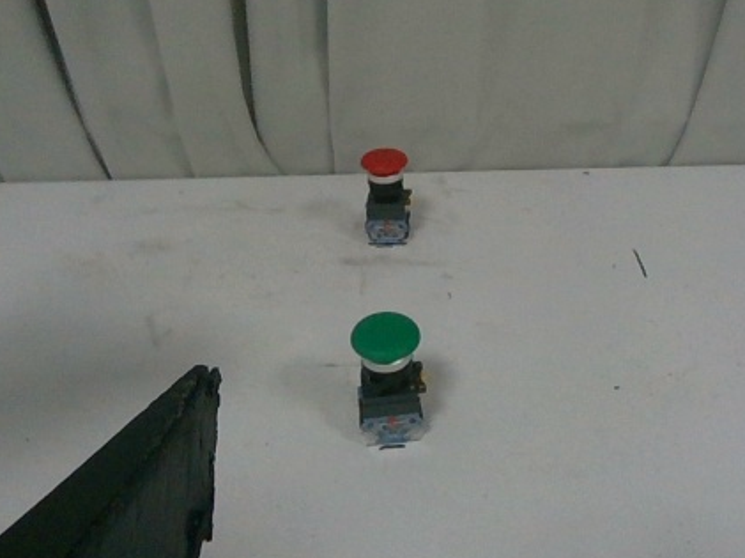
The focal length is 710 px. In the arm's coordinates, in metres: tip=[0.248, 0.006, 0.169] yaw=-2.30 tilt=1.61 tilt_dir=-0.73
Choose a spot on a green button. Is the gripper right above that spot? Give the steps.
Green button: pixel (386, 335)
Where the gripper would land: below the image
Offset right in the image ≈ -0.032 m
Offset up in the image ≈ 0.231 m
Image right, in the arm's axes = (cos(yaw), sin(yaw)) = (cos(-2.30), sin(-2.30)) = (-0.666, -0.746)
Image up, in the arm's axes = (-sin(yaw), cos(yaw)) = (0.746, -0.666)
Move = offset right × image right + offset up × image up = -0.032 × (-0.666, -0.746) + 0.231 × (0.746, -0.666) = (0.194, -0.130) m
New position = tip + move = (0.248, 0.006) + (0.194, -0.130) = (0.442, -0.124) m
Length of the move = √(0.194² + (-0.130)²) = 0.234 m
Lined up (within 0.02 m)? 0.234 ≥ 0.02, so no
